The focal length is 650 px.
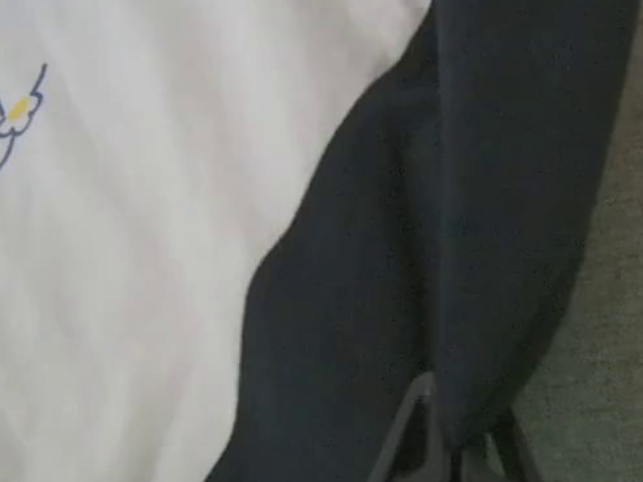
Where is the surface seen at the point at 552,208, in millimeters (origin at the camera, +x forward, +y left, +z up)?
(118, -43, 6)

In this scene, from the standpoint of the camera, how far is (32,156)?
8.05 inches

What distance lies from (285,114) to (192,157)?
0.03 meters

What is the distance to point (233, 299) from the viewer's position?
0.519 ft

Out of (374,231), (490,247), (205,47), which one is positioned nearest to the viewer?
(490,247)

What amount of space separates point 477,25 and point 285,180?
58mm

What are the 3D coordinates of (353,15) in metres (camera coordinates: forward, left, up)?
(0.175, -0.009, 0.058)

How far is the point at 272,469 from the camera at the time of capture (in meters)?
0.13

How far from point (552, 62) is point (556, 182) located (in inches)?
1.07

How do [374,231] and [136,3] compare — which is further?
[136,3]

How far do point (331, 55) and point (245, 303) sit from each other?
0.220 ft

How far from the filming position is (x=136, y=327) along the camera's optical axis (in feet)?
0.55

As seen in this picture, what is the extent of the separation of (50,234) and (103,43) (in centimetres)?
6.2

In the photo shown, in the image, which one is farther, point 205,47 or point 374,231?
point 205,47

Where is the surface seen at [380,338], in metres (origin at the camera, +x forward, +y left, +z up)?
(0.128, -0.011, -0.019)

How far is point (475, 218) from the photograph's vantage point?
0.12 metres

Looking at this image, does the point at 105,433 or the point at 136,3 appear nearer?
the point at 105,433

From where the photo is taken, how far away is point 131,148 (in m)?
0.19

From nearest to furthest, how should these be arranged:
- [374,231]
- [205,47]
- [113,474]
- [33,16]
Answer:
[374,231] → [113,474] → [205,47] → [33,16]

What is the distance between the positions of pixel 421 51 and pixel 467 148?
0.144 ft

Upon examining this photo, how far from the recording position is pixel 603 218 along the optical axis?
0.13 metres

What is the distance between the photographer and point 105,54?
211 millimetres

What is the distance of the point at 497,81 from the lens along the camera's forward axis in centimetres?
12.7
